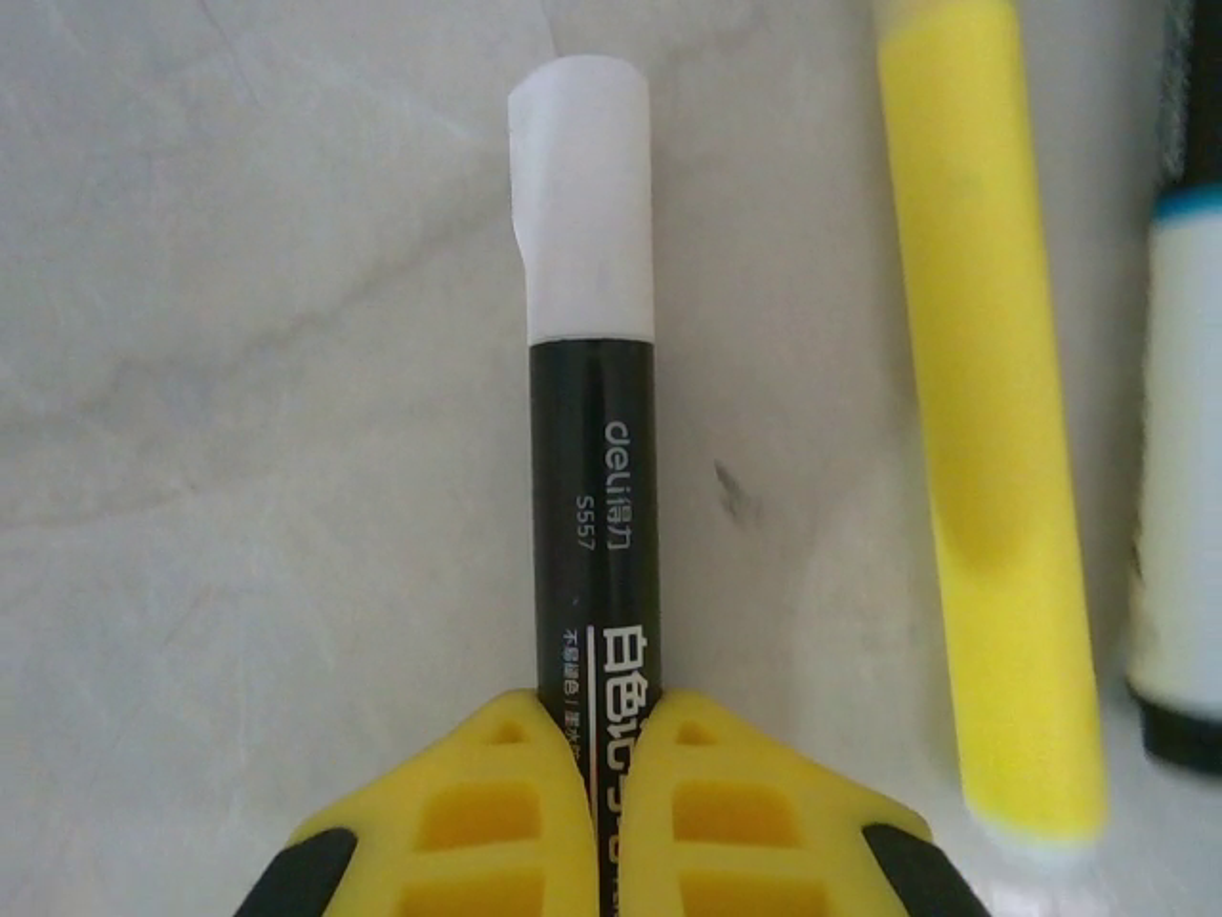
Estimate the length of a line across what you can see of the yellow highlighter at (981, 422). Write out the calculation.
Physical span ≈ 1.5 cm
Opposite edges: (923, 430), (1063, 413)
Span in the image = √((1063 − 923)² + (430 − 413)²) = 141 px
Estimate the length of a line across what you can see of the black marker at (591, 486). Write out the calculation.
Physical span ≈ 1.4 cm
Opposite edges: (532, 488), (654, 485)
Span in the image = √((654 − 532)² + (488 − 485)²) = 122 px
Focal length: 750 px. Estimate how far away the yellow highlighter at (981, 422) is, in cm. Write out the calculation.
Depth = focal length × physical span ÷ span in the image = 750 × 1.5 ÷ 141 = 8.0 cm
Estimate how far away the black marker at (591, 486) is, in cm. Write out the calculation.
Depth = focal length × physical span ÷ span in the image = 750 × 1.4 ÷ 122 = 8.6 cm
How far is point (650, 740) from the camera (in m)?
0.078
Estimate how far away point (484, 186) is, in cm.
9.7
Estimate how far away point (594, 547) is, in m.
0.082
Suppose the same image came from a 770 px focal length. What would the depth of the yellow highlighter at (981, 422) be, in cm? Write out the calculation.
Depth = focal length × physical span ÷ span in the image = 770 × 1.5 ÷ 141 = 8.2 cm
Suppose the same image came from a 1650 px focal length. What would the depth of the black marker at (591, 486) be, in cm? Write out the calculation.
Depth = focal length × physical span ÷ span in the image = 1650 × 1.4 ÷ 122 = 18.9 cm
